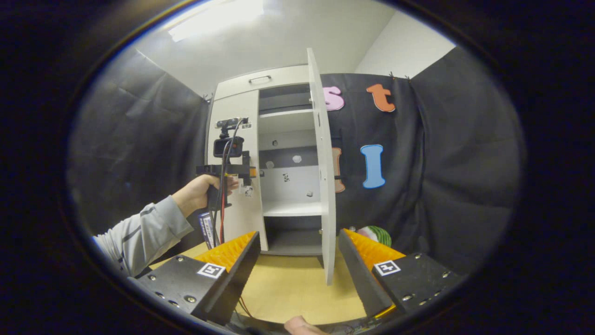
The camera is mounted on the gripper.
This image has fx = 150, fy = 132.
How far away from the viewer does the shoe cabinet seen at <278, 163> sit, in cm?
88 cm
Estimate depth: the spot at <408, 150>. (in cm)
80 cm
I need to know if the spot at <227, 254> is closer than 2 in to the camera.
no
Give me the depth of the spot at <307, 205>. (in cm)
68 cm
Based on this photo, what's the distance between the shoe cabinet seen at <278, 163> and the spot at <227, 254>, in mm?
805 mm
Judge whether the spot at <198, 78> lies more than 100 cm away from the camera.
yes
